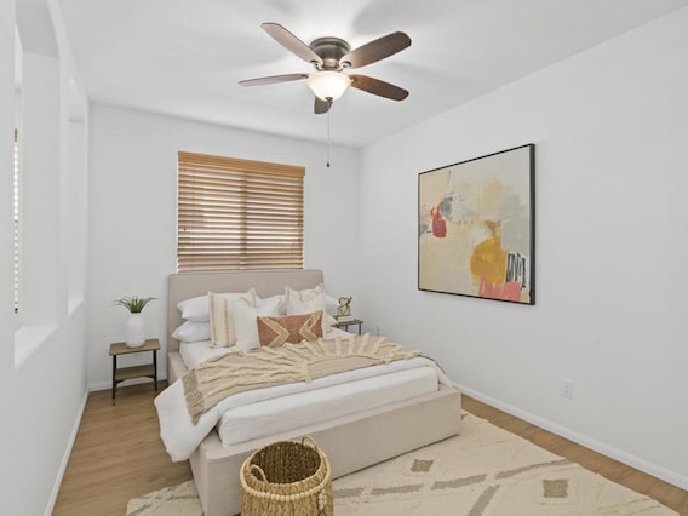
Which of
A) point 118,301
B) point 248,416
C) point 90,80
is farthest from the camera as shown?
point 118,301

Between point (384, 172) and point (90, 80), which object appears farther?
point (384, 172)

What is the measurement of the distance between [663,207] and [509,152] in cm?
113

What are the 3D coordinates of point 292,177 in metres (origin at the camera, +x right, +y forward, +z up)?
(-0.60, 4.59, 0.94)

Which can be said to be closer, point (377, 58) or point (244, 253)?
point (377, 58)

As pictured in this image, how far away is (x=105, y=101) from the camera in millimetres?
3470

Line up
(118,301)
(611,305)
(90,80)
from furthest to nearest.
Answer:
(118,301)
(90,80)
(611,305)

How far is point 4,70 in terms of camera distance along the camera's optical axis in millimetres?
1266

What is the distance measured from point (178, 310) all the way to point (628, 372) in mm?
3644

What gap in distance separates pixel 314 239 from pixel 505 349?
2474 millimetres

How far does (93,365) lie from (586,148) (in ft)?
14.4

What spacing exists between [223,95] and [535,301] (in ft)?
9.89

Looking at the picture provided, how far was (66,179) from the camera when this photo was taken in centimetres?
221

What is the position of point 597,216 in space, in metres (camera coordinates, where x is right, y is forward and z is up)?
(1.67, 2.57, 0.27)

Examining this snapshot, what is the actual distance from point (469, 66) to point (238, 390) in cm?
266

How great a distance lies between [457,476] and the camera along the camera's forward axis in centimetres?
227

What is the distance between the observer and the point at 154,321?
12.5ft

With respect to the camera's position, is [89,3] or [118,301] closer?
[89,3]

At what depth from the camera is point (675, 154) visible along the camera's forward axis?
2204 millimetres

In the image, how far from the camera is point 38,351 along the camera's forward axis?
172cm

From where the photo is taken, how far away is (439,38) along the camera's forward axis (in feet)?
7.99

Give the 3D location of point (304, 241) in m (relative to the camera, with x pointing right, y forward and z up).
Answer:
(-0.47, 4.66, 0.19)

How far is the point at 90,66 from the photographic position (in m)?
2.82
